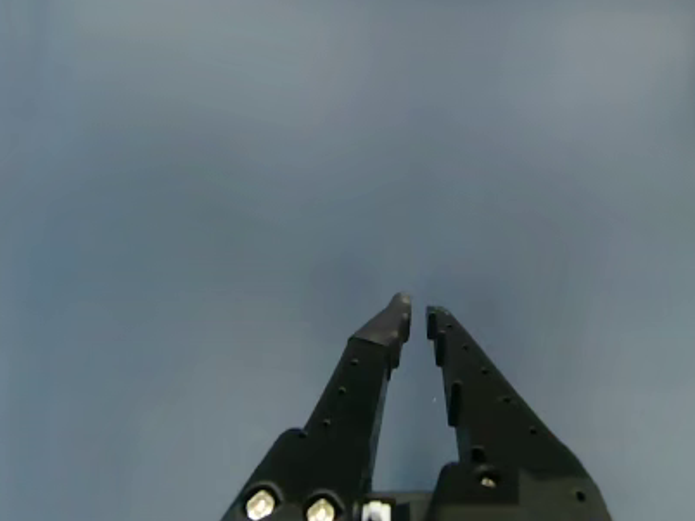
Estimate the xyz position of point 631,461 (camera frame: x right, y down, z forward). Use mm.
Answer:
(124, 87, 181)

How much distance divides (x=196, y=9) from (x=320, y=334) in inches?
7.81

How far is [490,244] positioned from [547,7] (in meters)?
0.142

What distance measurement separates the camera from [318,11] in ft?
0.768

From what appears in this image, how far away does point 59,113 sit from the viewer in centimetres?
24.7

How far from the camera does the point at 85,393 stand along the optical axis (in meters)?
0.222

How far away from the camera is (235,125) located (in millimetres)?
232

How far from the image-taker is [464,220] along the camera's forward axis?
208 mm

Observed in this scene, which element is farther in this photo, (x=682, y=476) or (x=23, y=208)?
(x=23, y=208)

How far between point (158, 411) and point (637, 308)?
0.228 metres

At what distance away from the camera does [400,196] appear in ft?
0.704

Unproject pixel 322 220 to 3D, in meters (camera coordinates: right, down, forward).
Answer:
(-0.012, -0.020, 0.219)

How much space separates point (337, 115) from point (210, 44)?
3.40 inches

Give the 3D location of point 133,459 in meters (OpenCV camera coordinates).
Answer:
(-0.094, 0.088, 0.214)

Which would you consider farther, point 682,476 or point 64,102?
point 64,102

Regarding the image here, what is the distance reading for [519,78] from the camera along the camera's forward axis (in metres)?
0.214

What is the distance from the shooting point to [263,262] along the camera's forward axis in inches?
8.64

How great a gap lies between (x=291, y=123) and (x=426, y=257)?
102 mm

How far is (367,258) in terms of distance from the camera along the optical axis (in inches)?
8.36

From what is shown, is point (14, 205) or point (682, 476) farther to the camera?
point (14, 205)

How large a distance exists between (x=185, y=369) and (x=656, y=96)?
0.276 metres
